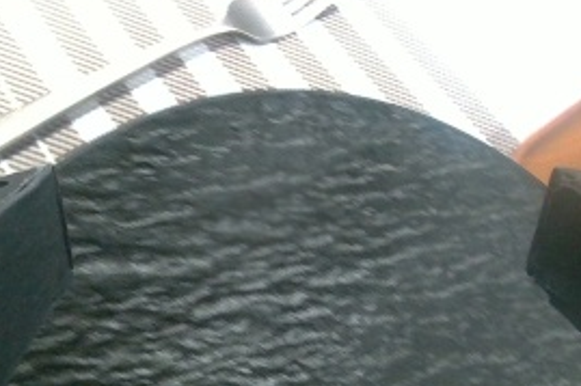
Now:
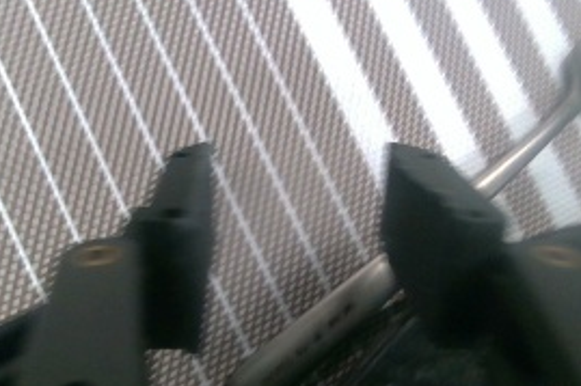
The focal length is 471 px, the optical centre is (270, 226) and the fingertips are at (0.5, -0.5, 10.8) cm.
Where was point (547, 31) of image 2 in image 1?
out of view
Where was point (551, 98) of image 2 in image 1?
[209, 20]
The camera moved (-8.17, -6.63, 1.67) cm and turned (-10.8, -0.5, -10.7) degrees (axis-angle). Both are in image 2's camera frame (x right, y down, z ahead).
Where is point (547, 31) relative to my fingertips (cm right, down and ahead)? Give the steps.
Same point in image 1: out of view, so can't triangulate
Estimated depth ≈ 14.1 cm
Right of the camera = (x - centre x) · depth / focal length = (547 - 270) · 14.1 / 471 = 8.3 cm
Down from the camera = (y - centre y) · depth / focal length = (31 - 226) · 14.1 / 471 = -5.8 cm
Offset = (right, down, depth) - fingertips = (8.3, -5.8, 14.1) - (0.5, -0.5, 10.8) = (7.8, -5.3, 3.3) cm
Is that point where the fingertips would close? no
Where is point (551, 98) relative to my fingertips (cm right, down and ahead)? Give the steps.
Same point in image 1: (209, 20)
Lens distortion: small
Without the rotation = (209, 20) rotated by (10.8, 0.5, 10.7) degrees = (259, -105)
Parallax in x = 259 - 551 = -292 px
Pixels from centre = 259 - 270 = -11 px
Depth = (focal length · move right - pixels from centre · move ahead) / parallax = (471 · (-8.17) - (-11) · 1.67) / (-292) = (-3848.07 - (-18.37)) / (-292) = -3829.7 / (-292) = 13.1 cm
Right of the camera = (x - centre x) · depth / focal length = (551 - 270) · 13.1 / 471 = 7.8 cm
Down from the camera = (y - centre y) · depth / focal length = (98 - 226) · 13.1 / 471 = -3.6 cm
Offset = (right, down, depth) - fingertips = (7.8, -3.6, 13.1) - (0.5, -0.5, 10.8) = (7.3, -3.1, 2.3) cm
Is that point where the fingertips would close? no
